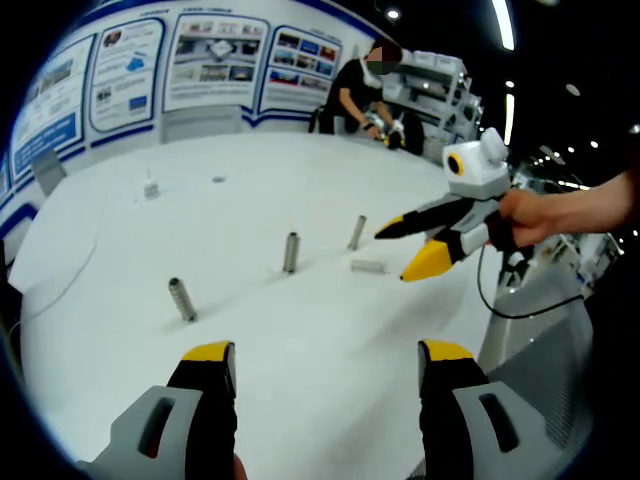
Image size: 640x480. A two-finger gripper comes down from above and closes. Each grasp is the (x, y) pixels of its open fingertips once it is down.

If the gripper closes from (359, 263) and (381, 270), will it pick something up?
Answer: No

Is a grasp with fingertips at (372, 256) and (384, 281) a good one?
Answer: Yes

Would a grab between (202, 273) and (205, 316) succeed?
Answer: No

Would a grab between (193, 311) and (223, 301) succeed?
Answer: No

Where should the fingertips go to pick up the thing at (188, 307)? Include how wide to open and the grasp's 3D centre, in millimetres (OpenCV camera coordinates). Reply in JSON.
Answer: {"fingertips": [[166, 291], [200, 317]], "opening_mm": 52, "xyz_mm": [-137, 57, 167]}

